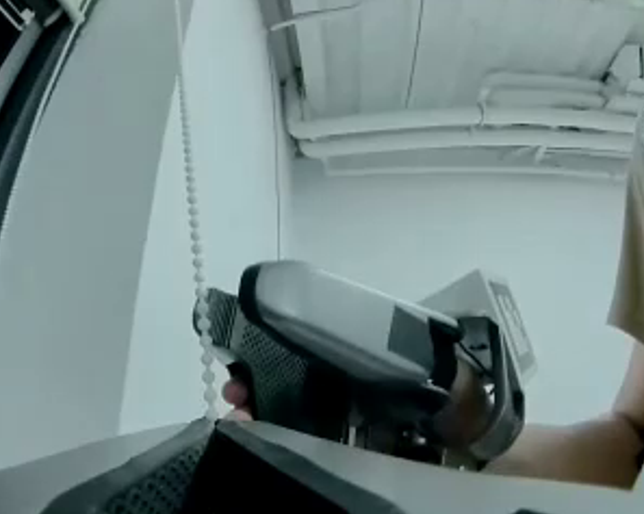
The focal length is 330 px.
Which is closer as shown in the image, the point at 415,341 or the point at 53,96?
the point at 415,341

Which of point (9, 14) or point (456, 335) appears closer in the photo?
point (456, 335)

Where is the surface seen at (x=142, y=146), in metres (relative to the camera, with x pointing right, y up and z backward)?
(-0.186, 0.123, -0.305)

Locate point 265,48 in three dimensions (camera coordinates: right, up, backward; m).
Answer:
(-0.196, 0.911, -1.299)

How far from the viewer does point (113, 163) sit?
0.302 meters

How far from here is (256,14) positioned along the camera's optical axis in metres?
1.194

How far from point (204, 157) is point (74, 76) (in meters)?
0.258

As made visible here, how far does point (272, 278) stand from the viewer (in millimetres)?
114

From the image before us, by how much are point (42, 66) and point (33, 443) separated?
53.6 cm

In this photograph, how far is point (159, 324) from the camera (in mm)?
280

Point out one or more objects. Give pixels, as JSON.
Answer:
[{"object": "chain", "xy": [196, 248]}]

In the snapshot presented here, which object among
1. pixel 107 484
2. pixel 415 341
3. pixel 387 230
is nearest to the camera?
pixel 107 484

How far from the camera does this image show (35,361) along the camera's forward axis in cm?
22.7

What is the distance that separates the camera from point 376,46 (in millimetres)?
1713

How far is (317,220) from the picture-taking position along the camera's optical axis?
2.082m

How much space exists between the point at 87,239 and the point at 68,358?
122 mm

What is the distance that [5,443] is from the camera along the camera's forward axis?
19.6cm

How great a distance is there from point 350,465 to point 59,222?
36.7 cm
